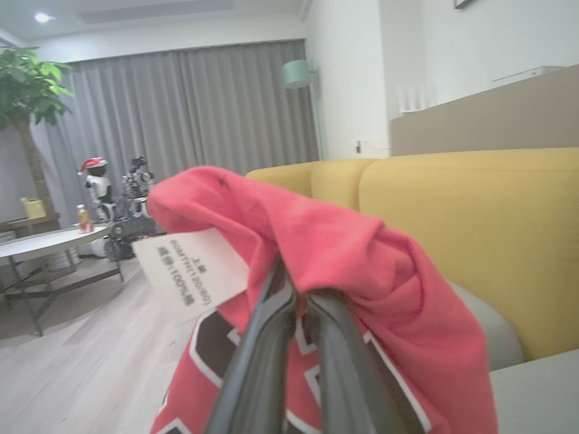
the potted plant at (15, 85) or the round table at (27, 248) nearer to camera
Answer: the round table
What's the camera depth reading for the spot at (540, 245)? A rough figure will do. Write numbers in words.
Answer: fifty-seven centimetres
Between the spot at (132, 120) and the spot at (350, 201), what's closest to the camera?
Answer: the spot at (350, 201)
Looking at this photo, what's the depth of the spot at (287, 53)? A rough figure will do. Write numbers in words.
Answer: three hundred fifty-three centimetres
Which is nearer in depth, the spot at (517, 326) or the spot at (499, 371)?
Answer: the spot at (499, 371)
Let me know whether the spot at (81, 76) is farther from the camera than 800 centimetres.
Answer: no
